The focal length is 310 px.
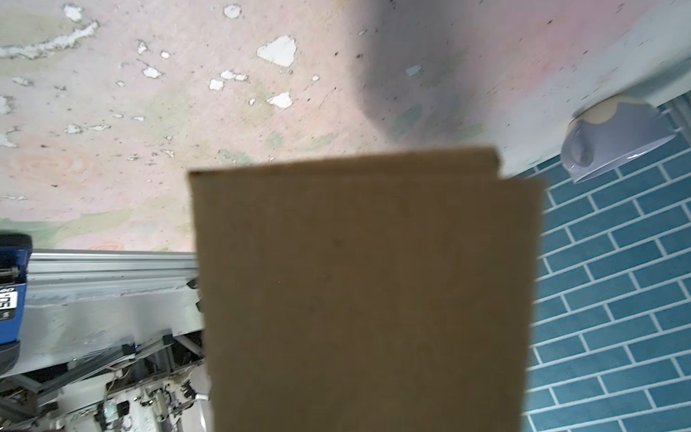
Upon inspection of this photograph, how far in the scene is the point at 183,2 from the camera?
135 mm

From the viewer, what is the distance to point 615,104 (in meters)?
0.435

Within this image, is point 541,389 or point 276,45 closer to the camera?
point 276,45

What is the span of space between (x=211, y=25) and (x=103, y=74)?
0.053 metres

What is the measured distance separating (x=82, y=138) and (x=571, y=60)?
39.1 centimetres

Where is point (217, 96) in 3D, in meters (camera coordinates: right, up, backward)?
(-0.073, 0.062, -0.184)

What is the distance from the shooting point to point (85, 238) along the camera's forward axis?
0.858ft

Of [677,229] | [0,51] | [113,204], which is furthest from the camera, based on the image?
[677,229]

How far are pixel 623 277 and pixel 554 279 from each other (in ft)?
0.396

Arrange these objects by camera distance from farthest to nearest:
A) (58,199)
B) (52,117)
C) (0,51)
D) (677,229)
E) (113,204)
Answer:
(677,229) > (113,204) > (58,199) > (52,117) > (0,51)

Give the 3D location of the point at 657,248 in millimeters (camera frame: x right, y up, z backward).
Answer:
(621, -62, -624)

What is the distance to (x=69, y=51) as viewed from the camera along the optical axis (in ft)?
0.440

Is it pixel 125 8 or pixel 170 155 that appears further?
pixel 170 155

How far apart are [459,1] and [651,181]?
715 millimetres

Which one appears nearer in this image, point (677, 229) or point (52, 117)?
point (52, 117)

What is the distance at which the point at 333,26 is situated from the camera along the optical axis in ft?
0.566

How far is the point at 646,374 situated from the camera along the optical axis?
605 mm

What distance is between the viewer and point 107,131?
176 millimetres

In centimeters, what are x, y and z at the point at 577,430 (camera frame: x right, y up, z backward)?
(49.6, -42.8, -63.6)

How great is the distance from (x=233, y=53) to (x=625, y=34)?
0.347 metres

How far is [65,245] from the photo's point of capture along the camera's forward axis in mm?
260

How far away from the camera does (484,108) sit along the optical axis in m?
0.329

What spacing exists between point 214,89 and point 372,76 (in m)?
0.101
